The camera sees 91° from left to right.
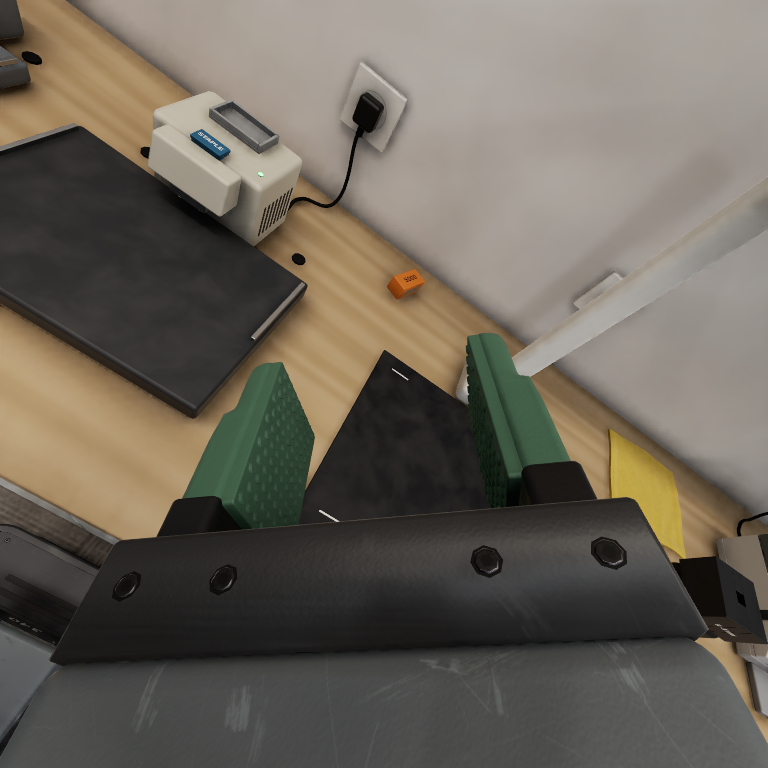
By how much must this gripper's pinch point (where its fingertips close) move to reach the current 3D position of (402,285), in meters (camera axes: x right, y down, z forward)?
(0.032, -0.170, 0.510)

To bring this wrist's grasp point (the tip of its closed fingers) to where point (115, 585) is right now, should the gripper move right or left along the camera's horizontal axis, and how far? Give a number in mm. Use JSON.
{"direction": "left", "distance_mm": 46}

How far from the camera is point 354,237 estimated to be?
0.688 m

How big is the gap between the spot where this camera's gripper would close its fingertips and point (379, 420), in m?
0.398

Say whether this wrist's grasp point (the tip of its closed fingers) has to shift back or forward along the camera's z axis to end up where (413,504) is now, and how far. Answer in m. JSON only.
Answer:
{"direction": "forward", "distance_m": 0.359}

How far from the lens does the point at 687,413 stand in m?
0.761

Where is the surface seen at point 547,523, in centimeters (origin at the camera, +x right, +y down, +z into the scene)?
(2.6, 2.2, 6.1)

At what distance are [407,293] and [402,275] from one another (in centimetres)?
3.2

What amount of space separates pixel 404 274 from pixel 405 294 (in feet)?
0.112

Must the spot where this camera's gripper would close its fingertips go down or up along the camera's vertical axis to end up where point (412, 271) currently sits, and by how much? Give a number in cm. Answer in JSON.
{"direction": "up", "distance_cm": 20.3}

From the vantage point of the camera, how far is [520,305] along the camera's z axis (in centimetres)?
72.6

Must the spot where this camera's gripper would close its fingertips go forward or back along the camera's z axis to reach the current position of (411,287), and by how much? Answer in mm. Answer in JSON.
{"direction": "forward", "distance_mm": 521}

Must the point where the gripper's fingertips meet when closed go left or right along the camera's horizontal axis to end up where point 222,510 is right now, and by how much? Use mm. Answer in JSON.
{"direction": "left", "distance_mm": 35}

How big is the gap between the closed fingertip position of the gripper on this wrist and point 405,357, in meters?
0.481

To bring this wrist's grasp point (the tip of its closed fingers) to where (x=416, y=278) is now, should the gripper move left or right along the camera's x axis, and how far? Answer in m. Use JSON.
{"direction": "right", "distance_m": 0.058}

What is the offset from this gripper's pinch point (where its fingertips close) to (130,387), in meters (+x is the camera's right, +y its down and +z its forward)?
(-0.272, 0.001, 0.273)

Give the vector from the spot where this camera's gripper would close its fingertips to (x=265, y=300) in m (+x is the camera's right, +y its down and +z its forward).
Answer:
(-0.154, -0.112, 0.361)

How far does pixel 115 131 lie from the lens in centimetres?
55.1

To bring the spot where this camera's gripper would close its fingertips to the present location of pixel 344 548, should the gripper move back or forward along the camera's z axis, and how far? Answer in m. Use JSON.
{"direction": "back", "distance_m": 0.068}

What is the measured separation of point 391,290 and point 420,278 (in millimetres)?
59
